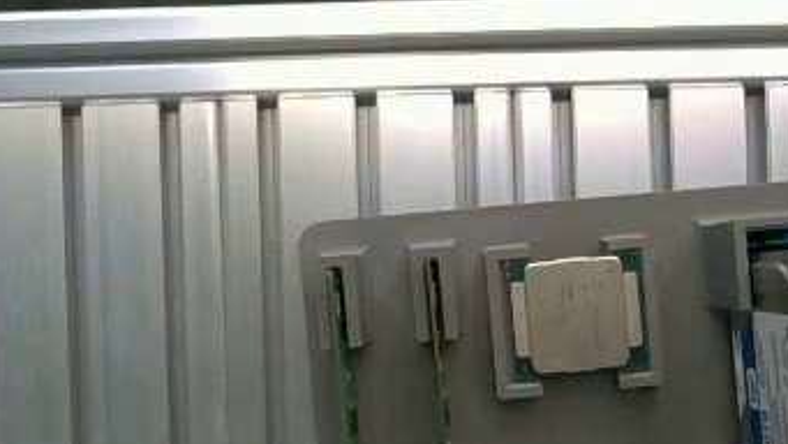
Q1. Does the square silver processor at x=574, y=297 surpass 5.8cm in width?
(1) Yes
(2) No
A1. 2

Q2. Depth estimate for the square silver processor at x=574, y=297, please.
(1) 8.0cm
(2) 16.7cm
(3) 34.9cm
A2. 3

